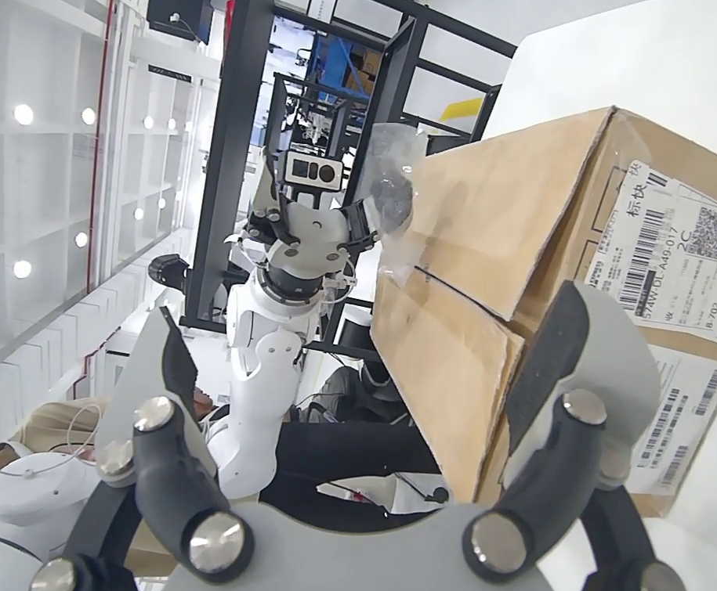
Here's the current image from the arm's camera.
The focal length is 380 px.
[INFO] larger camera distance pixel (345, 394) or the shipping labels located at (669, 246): pixel (345, 394)
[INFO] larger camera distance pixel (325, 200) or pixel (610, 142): pixel (325, 200)
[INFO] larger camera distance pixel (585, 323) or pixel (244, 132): pixel (244, 132)
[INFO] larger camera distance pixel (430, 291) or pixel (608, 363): pixel (430, 291)
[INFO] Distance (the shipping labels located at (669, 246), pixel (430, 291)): 0.186 metres
